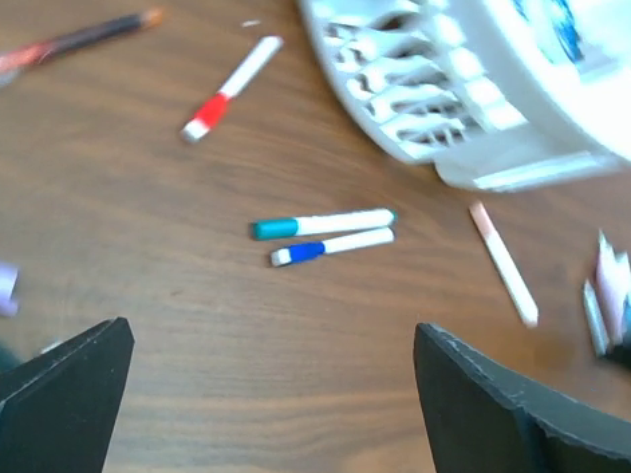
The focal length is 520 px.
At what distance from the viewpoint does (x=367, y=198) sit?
410 millimetres

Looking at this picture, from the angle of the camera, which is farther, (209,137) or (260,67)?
(260,67)

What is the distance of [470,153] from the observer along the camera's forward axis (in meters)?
0.385

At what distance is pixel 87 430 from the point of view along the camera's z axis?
114mm

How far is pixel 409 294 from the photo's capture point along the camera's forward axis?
0.414 metres

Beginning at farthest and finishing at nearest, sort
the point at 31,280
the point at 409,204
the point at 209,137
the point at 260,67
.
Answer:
the point at 409,204
the point at 260,67
the point at 209,137
the point at 31,280

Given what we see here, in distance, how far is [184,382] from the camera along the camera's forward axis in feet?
0.976

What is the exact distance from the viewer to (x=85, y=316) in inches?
10.79

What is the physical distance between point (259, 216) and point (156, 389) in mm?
128

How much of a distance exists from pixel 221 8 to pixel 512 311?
14.10 inches

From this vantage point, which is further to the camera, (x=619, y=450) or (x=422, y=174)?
(x=422, y=174)

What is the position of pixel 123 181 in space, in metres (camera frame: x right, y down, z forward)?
(-0.112, -0.032, 0.302)

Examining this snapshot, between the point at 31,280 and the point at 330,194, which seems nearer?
the point at 31,280

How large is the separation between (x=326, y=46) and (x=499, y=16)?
0.145 metres

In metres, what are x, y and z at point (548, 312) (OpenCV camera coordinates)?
(0.229, 0.075, 0.518)

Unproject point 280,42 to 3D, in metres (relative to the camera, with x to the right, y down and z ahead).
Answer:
(-0.026, -0.146, 0.393)

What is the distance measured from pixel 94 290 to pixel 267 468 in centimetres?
14.9

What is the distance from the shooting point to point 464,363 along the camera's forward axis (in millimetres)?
107

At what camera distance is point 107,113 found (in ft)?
1.001

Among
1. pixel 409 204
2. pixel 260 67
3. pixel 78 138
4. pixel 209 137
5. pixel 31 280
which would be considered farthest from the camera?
pixel 409 204

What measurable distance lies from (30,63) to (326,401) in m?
0.271

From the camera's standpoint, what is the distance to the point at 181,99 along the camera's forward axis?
1.098ft

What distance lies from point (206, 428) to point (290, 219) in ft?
0.466
